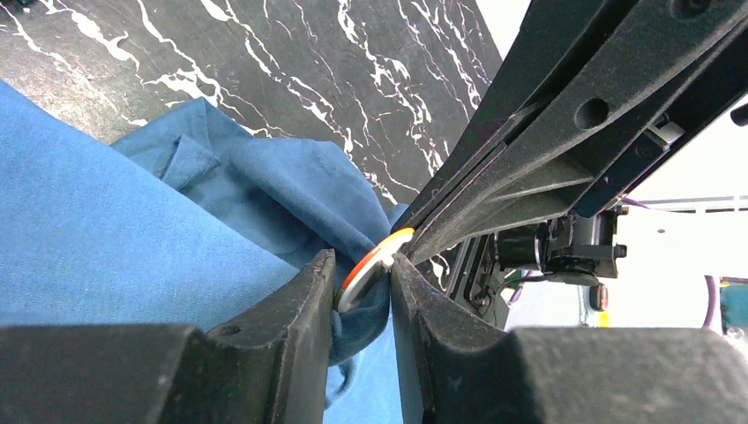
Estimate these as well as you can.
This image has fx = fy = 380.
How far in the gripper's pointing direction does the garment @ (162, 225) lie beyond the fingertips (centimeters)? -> 1.4 centimeters.
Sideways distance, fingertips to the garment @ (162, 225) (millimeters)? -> 81 millimeters to the left.
